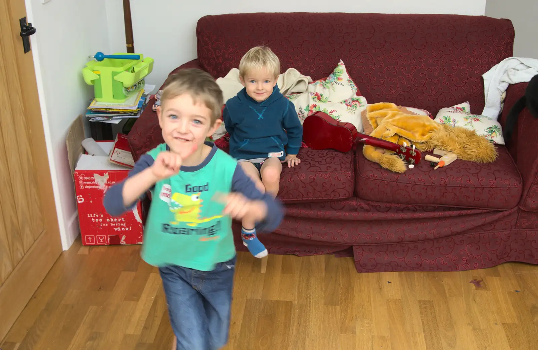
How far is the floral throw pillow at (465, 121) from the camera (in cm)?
269.7
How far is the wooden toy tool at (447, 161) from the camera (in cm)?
243.8
